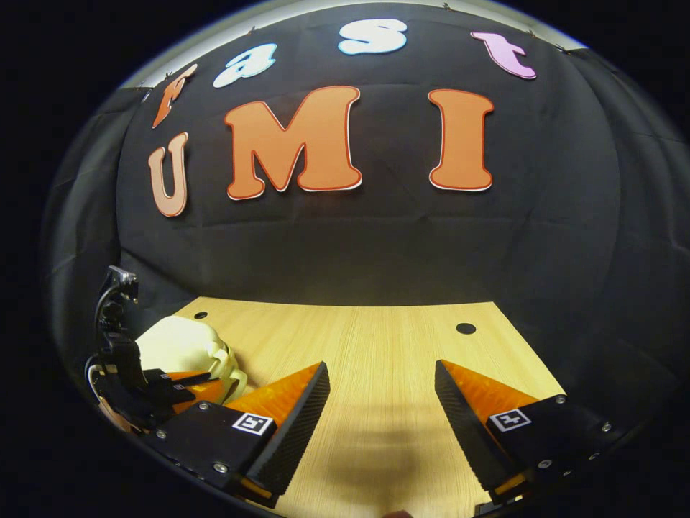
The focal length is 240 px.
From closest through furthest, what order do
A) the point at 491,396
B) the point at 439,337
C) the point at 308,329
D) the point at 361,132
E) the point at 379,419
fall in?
the point at 491,396 → the point at 379,419 → the point at 361,132 → the point at 439,337 → the point at 308,329

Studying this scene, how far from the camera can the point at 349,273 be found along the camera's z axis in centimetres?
60.5

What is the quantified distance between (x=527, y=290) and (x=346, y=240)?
57.7 centimetres

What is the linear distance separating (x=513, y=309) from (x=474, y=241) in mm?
328

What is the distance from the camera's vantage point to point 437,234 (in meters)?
0.52

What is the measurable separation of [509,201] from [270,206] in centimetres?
59.5

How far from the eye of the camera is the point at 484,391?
8.4cm

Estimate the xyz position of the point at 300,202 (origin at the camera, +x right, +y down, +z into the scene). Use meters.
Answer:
(-0.110, -0.151, 0.527)

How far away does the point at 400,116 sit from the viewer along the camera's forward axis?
408mm

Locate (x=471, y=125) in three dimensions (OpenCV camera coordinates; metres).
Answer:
(0.274, -0.357, 0.386)

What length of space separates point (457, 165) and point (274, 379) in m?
0.66

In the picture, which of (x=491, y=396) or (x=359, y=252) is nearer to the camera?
(x=491, y=396)

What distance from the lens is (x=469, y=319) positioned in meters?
0.53

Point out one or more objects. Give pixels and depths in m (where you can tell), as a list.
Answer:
- suitcase [180, 345]
- black cloth wall [382, 237]: 0.542 m

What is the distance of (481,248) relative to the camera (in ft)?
1.69

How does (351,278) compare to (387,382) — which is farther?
(351,278)

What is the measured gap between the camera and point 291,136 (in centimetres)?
45.4

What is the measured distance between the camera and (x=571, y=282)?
19.31 inches
